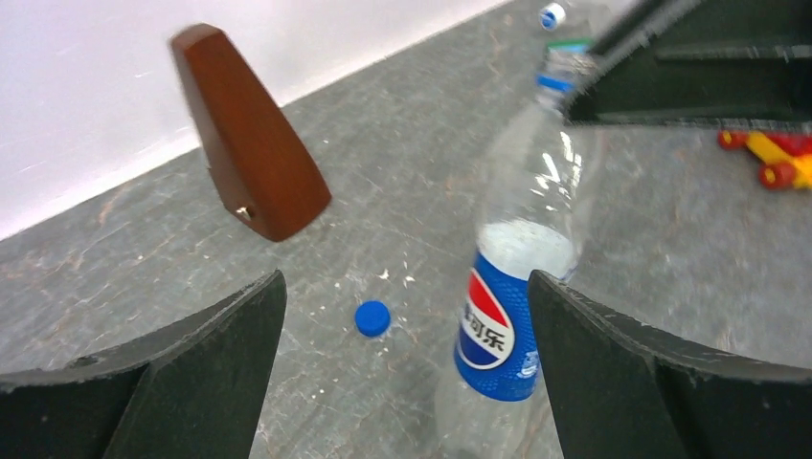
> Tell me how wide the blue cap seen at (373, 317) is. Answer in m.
approx. 0.029 meters
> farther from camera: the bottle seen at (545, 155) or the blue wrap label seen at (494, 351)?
the blue wrap label
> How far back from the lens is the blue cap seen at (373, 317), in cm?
approx. 35.7 centimeters
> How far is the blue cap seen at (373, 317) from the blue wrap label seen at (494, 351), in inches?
approx. 6.6 inches
